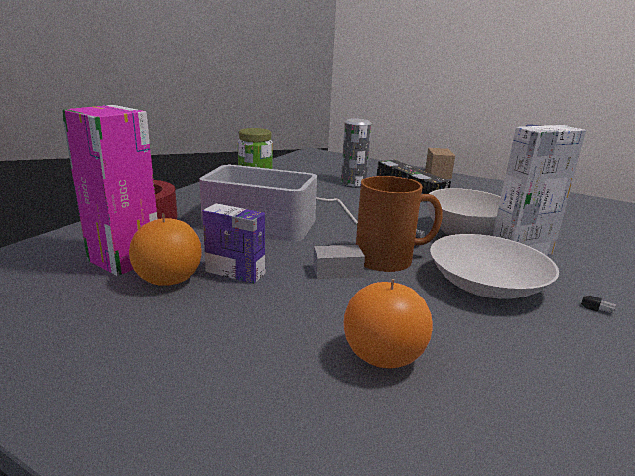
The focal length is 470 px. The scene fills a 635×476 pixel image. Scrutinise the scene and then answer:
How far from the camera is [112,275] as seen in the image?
58.3 centimetres

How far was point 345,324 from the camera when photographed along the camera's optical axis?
0.43m

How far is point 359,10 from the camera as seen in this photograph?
1251 mm

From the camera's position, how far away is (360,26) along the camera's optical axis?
1.26 meters

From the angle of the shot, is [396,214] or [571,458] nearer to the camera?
[571,458]

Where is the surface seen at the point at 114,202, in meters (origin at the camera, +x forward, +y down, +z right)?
(0.550, -0.042, -0.240)

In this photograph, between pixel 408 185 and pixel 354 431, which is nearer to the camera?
pixel 354 431

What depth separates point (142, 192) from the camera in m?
0.58

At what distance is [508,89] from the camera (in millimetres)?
1135

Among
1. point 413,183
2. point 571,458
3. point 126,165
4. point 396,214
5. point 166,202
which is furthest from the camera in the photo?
point 166,202

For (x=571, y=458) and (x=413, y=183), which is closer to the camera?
(x=571, y=458)

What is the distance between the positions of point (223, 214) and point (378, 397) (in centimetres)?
28.0

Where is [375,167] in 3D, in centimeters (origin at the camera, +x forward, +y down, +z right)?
(112.7, -17.2, 14.1)

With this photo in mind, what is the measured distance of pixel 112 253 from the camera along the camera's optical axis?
570 mm

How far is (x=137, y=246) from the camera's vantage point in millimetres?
529

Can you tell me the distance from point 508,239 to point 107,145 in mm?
536

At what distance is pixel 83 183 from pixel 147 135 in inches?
3.78

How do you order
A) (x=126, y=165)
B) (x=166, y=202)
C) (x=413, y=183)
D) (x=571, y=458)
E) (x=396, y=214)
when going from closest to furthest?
(x=571, y=458), (x=126, y=165), (x=396, y=214), (x=413, y=183), (x=166, y=202)

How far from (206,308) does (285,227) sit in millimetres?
212

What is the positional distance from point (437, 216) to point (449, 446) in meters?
0.34

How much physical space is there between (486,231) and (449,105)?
628 mm

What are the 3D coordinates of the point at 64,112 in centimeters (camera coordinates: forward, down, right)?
(53.5, -14.4, -29.0)

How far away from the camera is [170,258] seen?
1.725 feet
